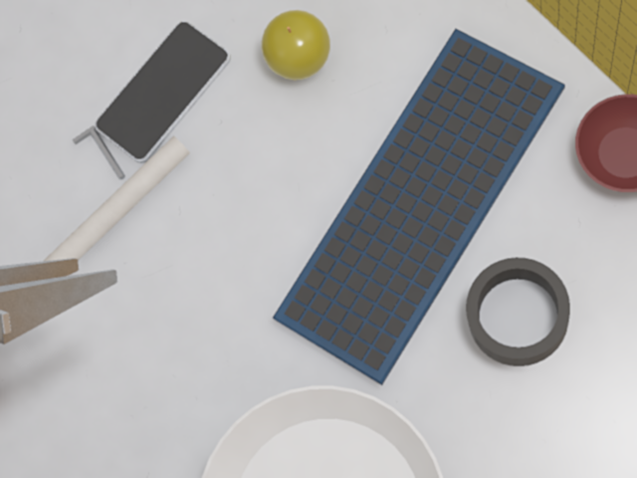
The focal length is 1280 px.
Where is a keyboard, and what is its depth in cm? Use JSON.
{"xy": [418, 205], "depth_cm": 128.8}
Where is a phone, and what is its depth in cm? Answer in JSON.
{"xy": [162, 92], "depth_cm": 137.4}
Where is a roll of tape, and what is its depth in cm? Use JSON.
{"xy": [526, 273], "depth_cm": 123.9}
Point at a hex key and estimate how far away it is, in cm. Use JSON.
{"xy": [103, 148], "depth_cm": 137.0}
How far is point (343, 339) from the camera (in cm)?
126.6
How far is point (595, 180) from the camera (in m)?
1.247
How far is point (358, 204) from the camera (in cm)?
129.8
